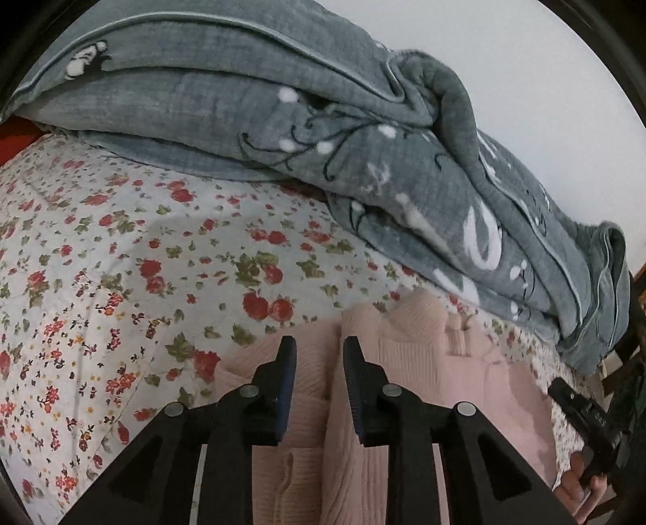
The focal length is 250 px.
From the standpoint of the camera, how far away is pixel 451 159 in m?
0.231

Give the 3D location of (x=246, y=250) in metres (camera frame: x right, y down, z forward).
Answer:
(-0.065, -0.027, 0.214)

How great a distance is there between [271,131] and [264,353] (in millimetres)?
190

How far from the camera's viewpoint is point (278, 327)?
0.607ft

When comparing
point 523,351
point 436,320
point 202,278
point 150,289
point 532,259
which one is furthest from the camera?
point 523,351

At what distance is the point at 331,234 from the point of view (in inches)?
10.74

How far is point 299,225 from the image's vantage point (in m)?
0.262

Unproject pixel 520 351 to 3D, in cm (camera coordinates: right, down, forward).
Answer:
(32.9, 11.6, 29.6)

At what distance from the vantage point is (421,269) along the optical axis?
28.2cm

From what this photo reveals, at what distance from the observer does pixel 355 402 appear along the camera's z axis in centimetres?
7.9

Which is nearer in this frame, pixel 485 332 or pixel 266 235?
pixel 266 235

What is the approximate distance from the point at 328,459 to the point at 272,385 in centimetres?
6.1

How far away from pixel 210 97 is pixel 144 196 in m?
0.119

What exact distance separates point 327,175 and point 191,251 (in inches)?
5.73

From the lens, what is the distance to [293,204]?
0.279 metres

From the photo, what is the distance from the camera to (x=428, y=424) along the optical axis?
0.060 meters

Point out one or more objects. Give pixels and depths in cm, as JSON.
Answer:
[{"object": "floral bedsheet", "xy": [120, 263], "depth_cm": 14.9}]

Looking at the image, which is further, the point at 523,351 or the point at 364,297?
the point at 523,351
